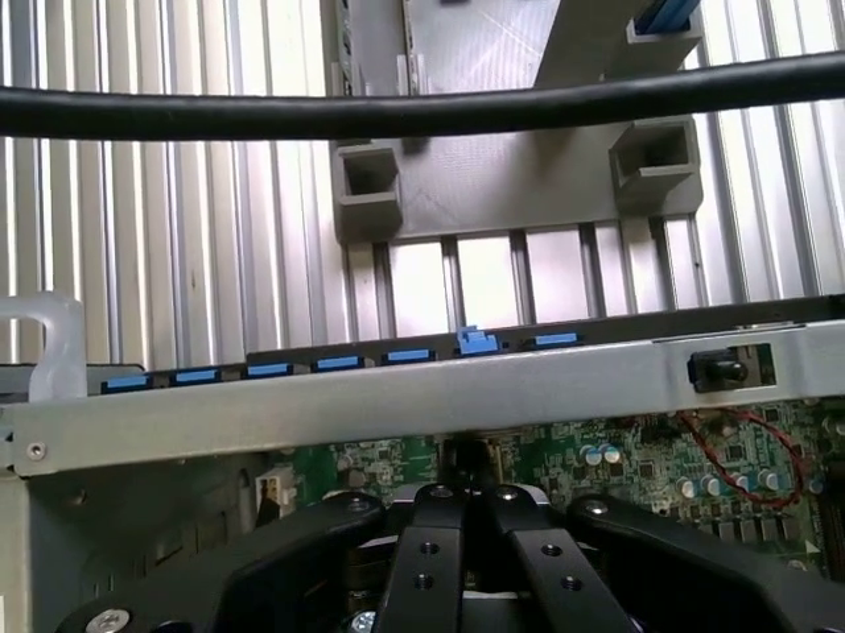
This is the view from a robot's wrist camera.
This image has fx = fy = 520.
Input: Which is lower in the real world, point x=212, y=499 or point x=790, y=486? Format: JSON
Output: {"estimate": "point x=790, y=486"}
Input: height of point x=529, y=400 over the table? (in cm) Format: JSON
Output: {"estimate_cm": 17.3}
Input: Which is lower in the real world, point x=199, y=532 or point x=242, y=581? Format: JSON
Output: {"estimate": "point x=199, y=532"}
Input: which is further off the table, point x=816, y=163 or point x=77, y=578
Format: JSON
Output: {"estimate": "point x=77, y=578"}
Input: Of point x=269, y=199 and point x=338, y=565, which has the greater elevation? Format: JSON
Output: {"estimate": "point x=338, y=565"}
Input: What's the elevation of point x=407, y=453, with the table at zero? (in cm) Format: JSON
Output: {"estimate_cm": 2.1}
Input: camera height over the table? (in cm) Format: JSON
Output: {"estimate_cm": 29.5}
